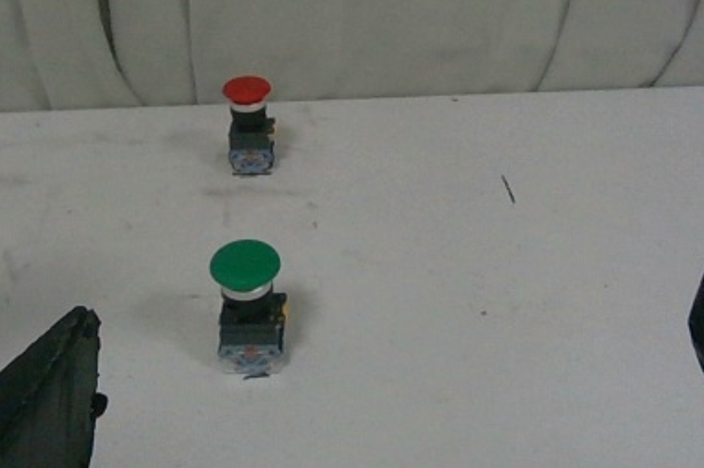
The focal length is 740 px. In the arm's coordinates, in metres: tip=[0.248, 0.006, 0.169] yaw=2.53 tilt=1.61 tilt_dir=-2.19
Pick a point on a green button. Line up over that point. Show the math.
Green button: at (246, 266)
Spot straight below the gripper: below the picture
Error right in the picture ≈ -0.047 m
Error up in the picture ≈ 0.241 m
Picture right, in the arm's axes = (cos(yaw), sin(yaw)) = (cos(2.53), sin(2.53)) = (-0.819, 0.574)
Picture up, in the arm's axes = (-sin(yaw), cos(yaw)) = (-0.574, -0.819)
Move = error right × picture right + error up × picture up = -0.047 × (-0.819, 0.574) + 0.241 × (-0.574, -0.819) = (-0.100, -0.224) m
Target = tip + move = (0.248, 0.006) + (-0.100, -0.224) = (0.148, -0.218) m
Length of the move = √((-0.100)² + (-0.224)²) = 0.245 m
Already lined up (within 0.02 m)? 0.245 ≥ 0.02, so no
